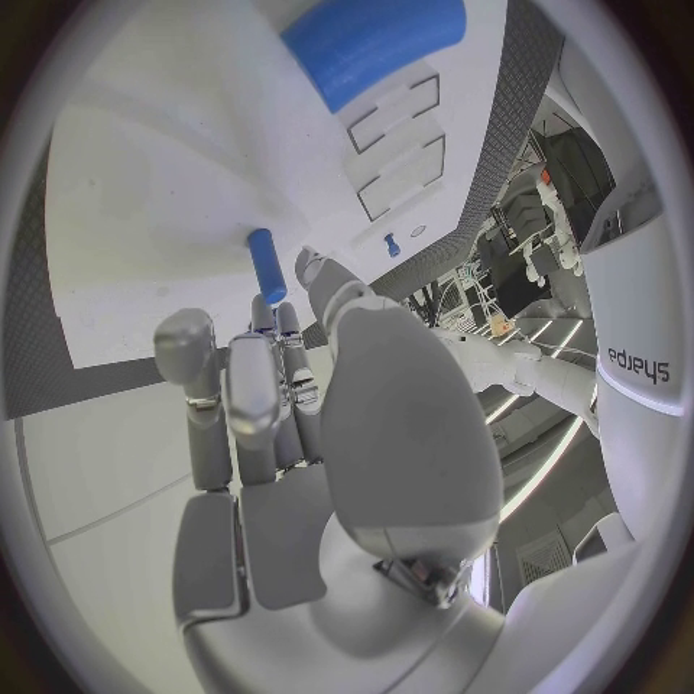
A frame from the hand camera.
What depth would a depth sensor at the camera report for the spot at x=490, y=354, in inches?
Along the camera's viewing axis, the spot at x=490, y=354 is 16 inches out.
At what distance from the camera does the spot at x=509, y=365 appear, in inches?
The depth of the spot at x=509, y=365 is 15 inches.
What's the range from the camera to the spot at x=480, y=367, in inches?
Measured from the camera, the spot at x=480, y=367 is 15 inches away.
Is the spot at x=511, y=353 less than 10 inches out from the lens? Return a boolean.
false
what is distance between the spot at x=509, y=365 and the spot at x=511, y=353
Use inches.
As the crow flies, the spot at x=509, y=365 to the spot at x=511, y=353 is 1 inch.
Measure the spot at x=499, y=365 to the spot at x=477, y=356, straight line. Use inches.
Measured point to point, the spot at x=499, y=365 and the spot at x=477, y=356 are 3 inches apart.
